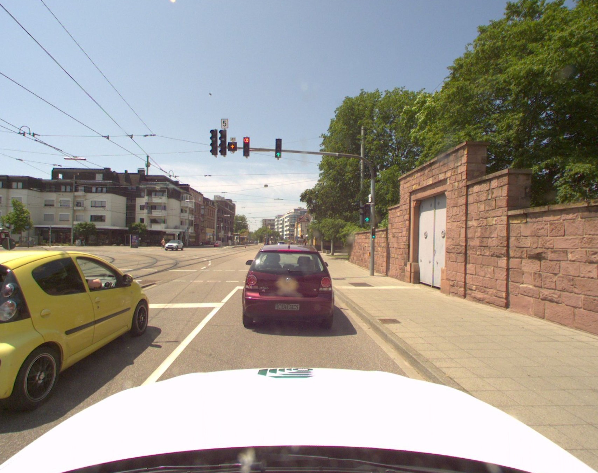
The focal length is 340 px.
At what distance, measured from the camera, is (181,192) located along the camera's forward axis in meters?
75.3

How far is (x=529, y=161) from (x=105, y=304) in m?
14.8

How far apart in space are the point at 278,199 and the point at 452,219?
5024cm

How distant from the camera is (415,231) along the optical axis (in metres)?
12.3

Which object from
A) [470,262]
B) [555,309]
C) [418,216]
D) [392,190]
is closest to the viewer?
[555,309]

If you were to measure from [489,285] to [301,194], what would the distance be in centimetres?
2215

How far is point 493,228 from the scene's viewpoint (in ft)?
24.8

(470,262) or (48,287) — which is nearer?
(48,287)

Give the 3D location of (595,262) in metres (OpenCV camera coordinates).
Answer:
(4.34, 0.38, 5.23)

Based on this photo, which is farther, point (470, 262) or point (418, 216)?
point (418, 216)

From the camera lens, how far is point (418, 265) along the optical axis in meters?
12.2

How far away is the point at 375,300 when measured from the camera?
8.36 metres

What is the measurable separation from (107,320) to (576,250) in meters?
7.02

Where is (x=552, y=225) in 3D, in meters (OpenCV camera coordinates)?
(4.32, -0.19, 6.07)

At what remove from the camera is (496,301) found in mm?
7376

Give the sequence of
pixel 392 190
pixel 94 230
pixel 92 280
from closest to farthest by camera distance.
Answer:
pixel 92 280 < pixel 392 190 < pixel 94 230

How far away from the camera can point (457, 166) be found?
29.9ft

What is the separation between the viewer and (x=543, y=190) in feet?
48.0

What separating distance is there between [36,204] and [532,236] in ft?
256

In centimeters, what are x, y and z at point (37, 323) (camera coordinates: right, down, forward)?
(-247, 81, 306)

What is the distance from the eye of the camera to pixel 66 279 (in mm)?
3920

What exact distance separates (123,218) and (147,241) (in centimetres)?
686
